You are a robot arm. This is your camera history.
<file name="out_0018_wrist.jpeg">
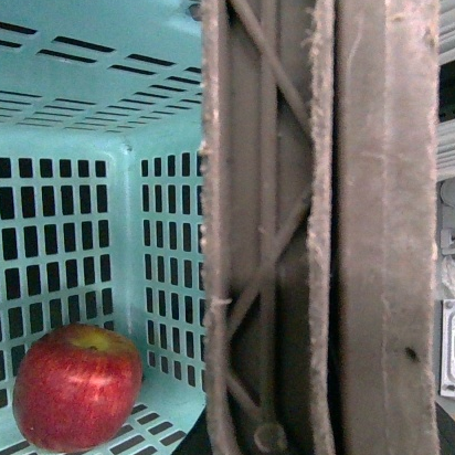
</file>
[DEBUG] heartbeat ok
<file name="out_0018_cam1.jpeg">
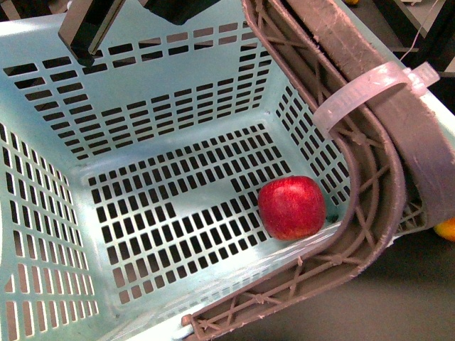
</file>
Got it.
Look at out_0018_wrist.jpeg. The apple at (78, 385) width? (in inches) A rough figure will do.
Probably around 3 inches.

